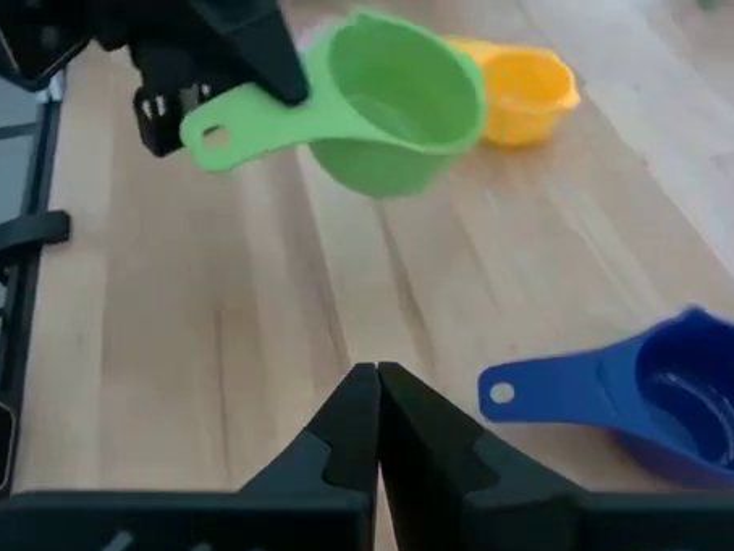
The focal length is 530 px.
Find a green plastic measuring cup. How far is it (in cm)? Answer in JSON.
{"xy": [390, 62], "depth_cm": 22.9}
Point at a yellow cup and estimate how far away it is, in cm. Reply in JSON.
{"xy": [531, 79], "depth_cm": 36.0}
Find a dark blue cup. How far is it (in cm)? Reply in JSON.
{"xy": [717, 411], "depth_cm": 24.7}
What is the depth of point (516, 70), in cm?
36.3
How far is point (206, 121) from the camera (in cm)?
19.6
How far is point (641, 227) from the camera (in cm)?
32.3
